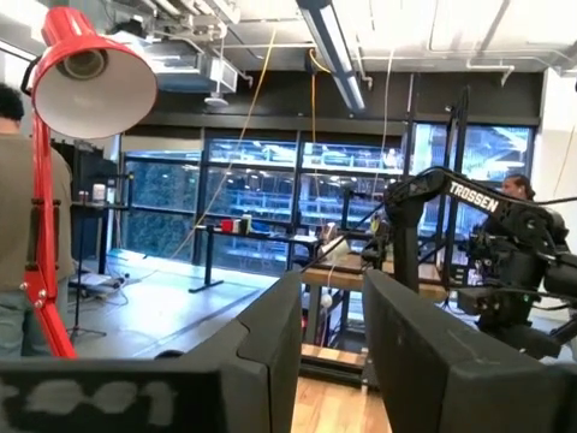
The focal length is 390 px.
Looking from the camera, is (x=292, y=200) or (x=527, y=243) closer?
(x=527, y=243)

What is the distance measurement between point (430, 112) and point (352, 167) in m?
1.14

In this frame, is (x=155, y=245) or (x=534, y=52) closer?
(x=534, y=52)

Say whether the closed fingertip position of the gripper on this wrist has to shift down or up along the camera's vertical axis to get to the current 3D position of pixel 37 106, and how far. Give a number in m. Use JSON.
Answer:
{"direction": "up", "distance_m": 0.137}

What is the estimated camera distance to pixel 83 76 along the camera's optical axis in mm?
452

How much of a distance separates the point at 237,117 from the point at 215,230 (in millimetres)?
1603

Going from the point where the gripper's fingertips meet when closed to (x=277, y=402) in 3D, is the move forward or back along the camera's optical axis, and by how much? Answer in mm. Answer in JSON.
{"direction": "back", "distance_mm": 45}

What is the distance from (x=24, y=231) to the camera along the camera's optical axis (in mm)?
1535

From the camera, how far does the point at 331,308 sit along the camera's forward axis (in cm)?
263.4

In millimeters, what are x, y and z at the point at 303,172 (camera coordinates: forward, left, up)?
(5039, -200, 565)

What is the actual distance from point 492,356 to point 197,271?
5.36 m

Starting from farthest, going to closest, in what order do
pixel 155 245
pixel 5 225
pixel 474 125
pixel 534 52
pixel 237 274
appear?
pixel 155 245, pixel 237 274, pixel 474 125, pixel 534 52, pixel 5 225

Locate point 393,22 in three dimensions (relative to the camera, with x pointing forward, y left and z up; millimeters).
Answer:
(3739, -1022, 1880)

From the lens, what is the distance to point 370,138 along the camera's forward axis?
15.910 ft

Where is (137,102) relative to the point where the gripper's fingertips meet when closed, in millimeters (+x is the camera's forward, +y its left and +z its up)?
(363, 194, 156)

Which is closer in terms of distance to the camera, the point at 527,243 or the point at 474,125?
the point at 527,243

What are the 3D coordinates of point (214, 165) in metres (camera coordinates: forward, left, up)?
(5.321, 0.994, 0.691)

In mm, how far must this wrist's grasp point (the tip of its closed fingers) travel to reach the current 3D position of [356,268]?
2201

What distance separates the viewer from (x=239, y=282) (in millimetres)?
5117

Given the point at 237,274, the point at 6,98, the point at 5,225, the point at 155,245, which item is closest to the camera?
the point at 5,225

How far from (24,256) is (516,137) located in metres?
4.78

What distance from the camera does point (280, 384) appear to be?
6.6 centimetres

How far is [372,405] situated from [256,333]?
73.3cm

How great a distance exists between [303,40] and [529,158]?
113.99 inches

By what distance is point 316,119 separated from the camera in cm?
502.7

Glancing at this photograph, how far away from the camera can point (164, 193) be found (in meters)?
5.46

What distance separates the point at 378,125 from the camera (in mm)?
4824
